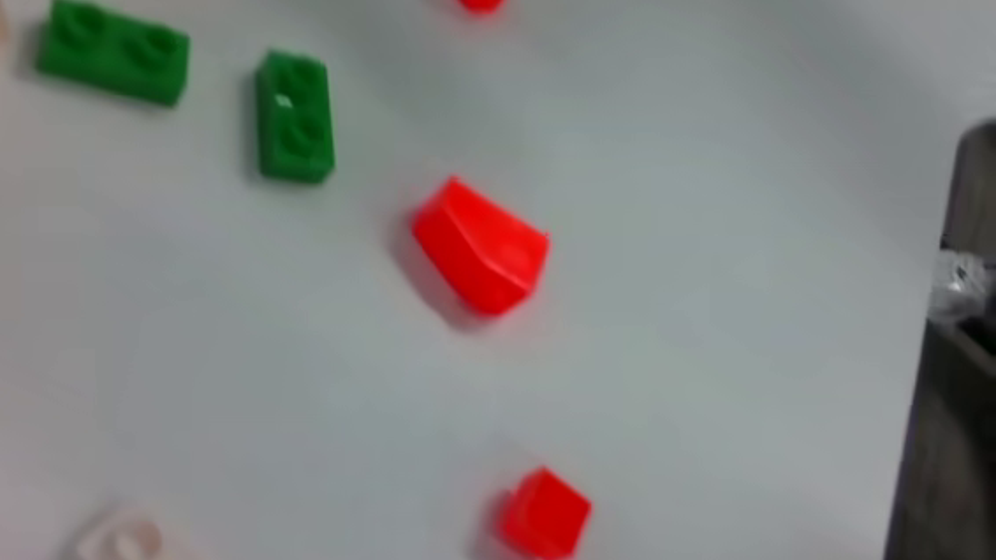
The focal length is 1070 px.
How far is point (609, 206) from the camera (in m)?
0.31
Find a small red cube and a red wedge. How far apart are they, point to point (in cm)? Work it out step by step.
Small red cube: at (544, 515), depth ~ 24.1 cm
Red wedge: at (479, 245), depth ~ 26.1 cm
Difference across the image ~ 6.4 cm
Depth difference = 26.1 - 24.1 = 2.0 cm
Distance = sqrt(difference across the image**2 + depth difference**2) = sqrt(6.4**2 + 2.0**2) = 6.7 cm
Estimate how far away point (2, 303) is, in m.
0.21
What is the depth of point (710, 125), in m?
0.35
